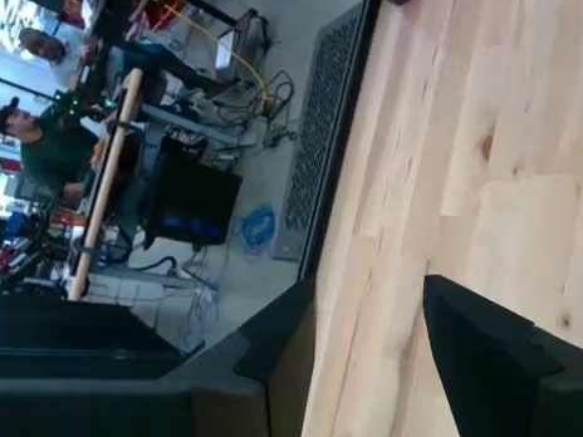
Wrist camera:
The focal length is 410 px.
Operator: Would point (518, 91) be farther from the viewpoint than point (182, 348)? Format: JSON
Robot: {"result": false}
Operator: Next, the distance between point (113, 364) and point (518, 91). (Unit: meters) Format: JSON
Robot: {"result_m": 2.637}
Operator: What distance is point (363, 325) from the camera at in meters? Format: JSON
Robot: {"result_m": 0.456}
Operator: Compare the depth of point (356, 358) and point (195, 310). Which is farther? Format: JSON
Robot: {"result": "point (195, 310)"}
